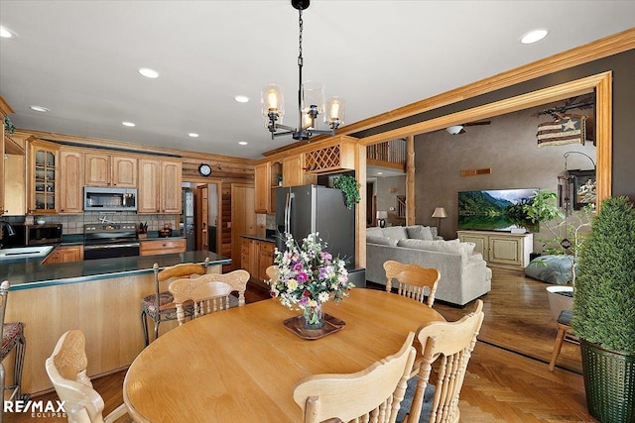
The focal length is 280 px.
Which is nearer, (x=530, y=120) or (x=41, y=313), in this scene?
(x=41, y=313)

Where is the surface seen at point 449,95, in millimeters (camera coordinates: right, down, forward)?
(1319, -1156, 2801)

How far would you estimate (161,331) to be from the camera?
8.68 ft

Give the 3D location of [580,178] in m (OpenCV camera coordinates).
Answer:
(5.75, -0.71, 6.13)

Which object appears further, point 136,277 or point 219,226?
point 219,226

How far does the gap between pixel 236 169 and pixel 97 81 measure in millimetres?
4042

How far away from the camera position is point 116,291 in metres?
2.44

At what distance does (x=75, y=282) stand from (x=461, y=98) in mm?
3720

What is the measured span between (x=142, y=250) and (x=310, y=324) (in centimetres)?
442

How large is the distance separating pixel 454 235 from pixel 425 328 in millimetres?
7828

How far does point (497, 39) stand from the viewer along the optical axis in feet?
6.31

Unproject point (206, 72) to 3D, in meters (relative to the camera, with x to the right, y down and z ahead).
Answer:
(-0.95, -1.19, 2.41)

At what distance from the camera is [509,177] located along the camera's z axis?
7.08m

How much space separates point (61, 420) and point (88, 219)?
12.7 feet

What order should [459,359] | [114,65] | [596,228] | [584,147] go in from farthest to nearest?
1. [584,147]
2. [114,65]
3. [596,228]
4. [459,359]

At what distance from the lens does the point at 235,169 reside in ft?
21.6

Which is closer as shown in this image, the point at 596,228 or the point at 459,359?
the point at 459,359

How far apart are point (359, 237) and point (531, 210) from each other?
2236 millimetres

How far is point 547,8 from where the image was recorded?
1633 mm

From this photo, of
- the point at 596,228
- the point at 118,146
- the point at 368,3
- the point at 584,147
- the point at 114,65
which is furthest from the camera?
the point at 584,147

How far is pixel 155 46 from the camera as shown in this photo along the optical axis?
2006 millimetres

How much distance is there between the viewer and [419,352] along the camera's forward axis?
4.34ft

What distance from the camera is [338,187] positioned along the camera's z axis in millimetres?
4109
